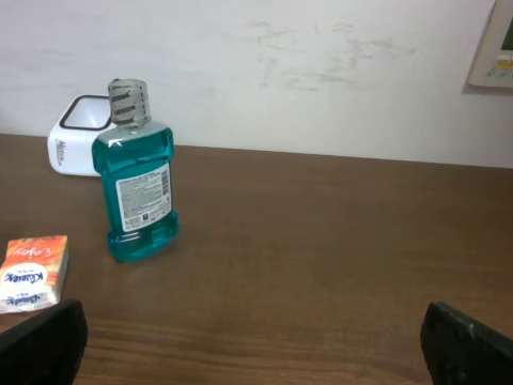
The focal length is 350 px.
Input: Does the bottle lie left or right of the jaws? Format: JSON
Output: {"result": "left"}
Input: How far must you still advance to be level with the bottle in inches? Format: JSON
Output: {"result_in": 8.7}
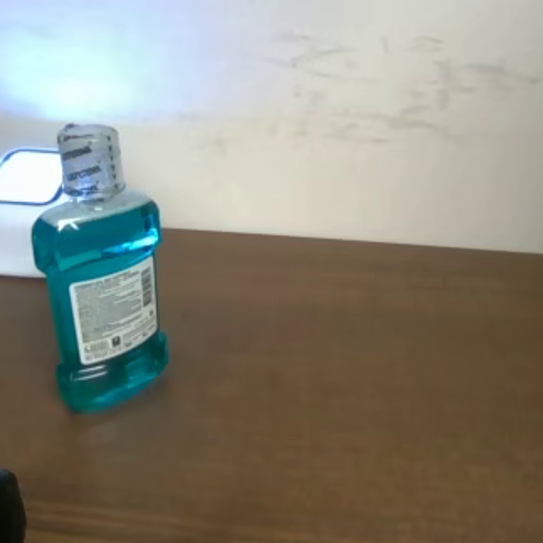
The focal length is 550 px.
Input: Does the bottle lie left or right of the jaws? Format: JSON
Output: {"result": "left"}
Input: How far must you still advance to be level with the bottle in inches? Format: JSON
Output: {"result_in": 8.7}
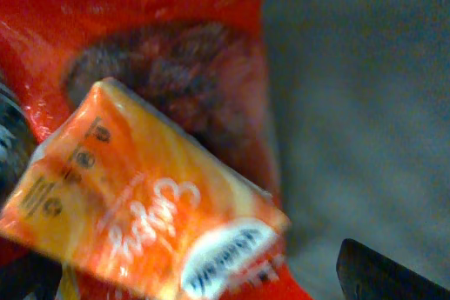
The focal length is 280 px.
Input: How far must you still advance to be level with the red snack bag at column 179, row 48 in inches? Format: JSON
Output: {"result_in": 1.5}
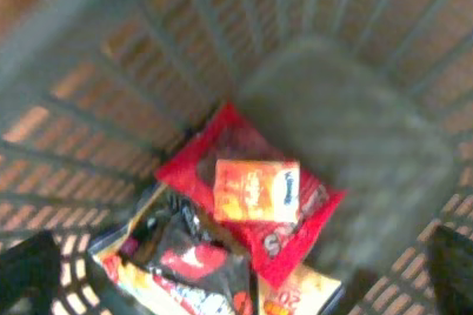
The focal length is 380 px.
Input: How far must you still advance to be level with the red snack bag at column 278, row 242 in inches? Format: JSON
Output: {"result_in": 7.4}
